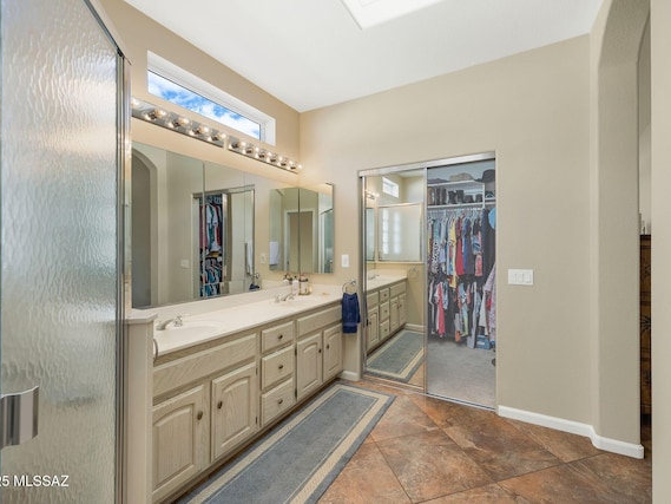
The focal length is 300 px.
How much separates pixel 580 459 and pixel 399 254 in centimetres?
195

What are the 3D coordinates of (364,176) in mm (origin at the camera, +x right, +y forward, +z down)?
(305, 2996, -759)

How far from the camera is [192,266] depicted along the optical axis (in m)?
2.22

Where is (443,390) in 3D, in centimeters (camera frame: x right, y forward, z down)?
(96, 261, 122)

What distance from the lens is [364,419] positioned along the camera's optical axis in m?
2.27

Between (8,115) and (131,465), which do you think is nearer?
(8,115)

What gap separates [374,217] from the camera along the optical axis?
3.10m

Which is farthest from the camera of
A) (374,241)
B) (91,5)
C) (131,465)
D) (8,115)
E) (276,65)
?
(374,241)

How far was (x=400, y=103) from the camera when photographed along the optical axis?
2776 millimetres

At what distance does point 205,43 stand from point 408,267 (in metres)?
2.50

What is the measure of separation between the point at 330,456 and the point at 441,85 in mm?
2973

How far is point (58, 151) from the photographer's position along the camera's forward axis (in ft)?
2.64

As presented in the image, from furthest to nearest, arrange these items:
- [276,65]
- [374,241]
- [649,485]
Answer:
1. [374,241]
2. [276,65]
3. [649,485]

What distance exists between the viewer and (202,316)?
222 centimetres

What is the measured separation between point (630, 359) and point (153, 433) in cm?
273

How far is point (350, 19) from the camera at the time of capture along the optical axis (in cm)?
200

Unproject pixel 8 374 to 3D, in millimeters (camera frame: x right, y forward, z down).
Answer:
(-677, 642, 255)

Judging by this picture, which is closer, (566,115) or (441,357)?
(566,115)

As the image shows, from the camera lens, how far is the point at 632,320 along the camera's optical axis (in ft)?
5.93

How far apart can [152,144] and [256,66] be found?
1.12 metres

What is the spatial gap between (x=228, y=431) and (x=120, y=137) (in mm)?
1620

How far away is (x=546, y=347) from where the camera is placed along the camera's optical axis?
2.17 m
